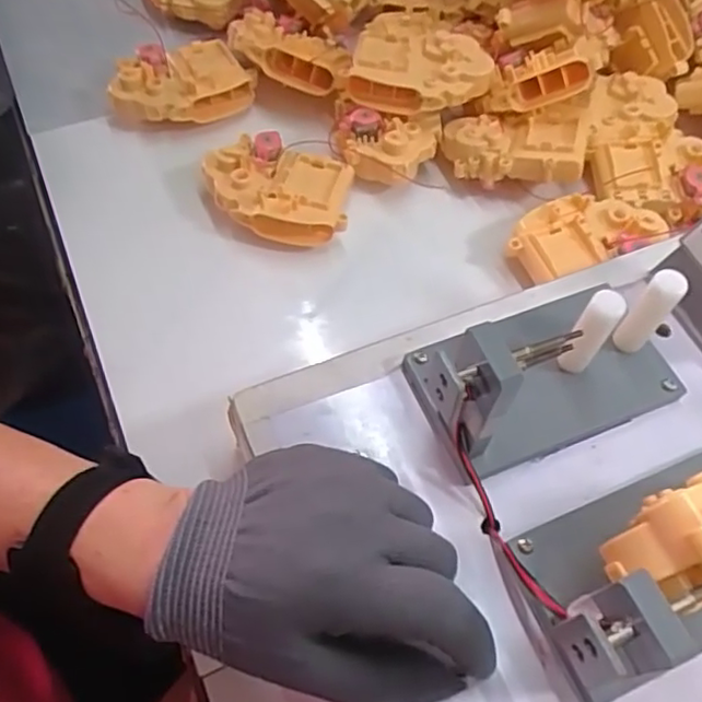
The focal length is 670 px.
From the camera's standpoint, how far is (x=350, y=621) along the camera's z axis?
236 mm

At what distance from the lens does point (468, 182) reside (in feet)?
1.549

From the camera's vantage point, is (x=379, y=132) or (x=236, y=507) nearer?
(x=236, y=507)

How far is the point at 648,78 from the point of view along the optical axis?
48.8cm

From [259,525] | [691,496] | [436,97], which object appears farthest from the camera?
[436,97]

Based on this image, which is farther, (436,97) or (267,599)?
(436,97)

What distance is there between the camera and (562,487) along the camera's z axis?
31.0 cm

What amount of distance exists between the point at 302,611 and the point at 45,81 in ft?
1.570

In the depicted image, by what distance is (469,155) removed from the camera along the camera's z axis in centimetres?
45.3

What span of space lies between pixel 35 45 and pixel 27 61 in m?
0.014

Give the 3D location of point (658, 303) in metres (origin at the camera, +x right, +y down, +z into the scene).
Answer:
(0.135, -0.021, 0.296)

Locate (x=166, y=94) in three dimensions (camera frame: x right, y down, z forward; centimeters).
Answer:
(-13.0, -18.1, 47.5)

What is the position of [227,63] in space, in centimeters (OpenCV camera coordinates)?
(-8.9, -20.8, 48.9)

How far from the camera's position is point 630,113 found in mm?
477

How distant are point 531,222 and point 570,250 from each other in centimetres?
3.1

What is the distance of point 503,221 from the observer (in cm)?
46.7

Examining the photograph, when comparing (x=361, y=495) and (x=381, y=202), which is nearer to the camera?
(x=361, y=495)

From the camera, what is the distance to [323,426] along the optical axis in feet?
1.034

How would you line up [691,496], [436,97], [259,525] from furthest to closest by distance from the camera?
[436,97] → [259,525] → [691,496]

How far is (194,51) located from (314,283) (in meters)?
0.207

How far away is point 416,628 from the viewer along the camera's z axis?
0.233 metres

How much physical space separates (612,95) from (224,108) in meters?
0.284
